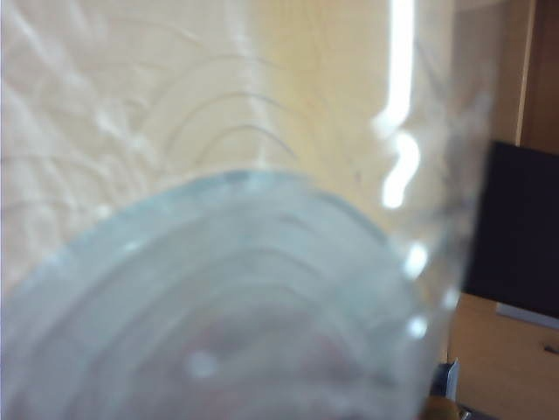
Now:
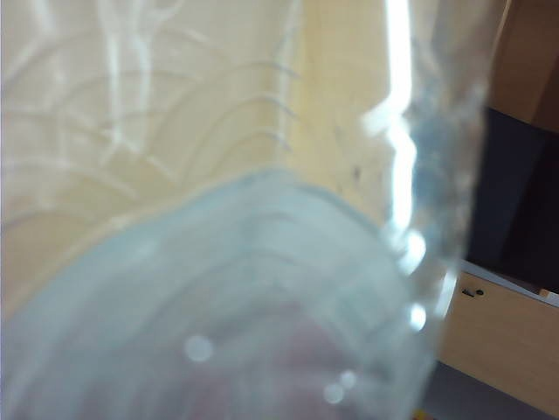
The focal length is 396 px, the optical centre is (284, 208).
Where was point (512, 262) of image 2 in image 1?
out of view
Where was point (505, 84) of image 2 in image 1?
[544, 121]
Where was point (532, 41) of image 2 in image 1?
out of view
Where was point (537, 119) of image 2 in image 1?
out of view
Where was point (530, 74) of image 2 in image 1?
out of view
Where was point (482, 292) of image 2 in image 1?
out of view
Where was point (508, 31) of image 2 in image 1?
[535, 70]
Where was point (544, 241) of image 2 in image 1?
out of view
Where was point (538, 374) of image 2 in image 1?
out of view
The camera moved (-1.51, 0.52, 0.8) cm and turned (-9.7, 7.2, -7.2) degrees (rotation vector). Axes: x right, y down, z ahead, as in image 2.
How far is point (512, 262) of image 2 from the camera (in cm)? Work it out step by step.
Same point in image 1: out of view, so can't triangulate
Depth ≈ 100.0 cm
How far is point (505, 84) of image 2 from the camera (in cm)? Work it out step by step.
Same point in image 1: (544, 121)
Lens distortion: small
Without the rotation = (544, 121) rotated by (9.7, -7.2, 7.2) degrees = (500, 87)
Parallax in x = 500 − 505 = -5 px, too small to triangulate
Depth ≈ 148.6 cm
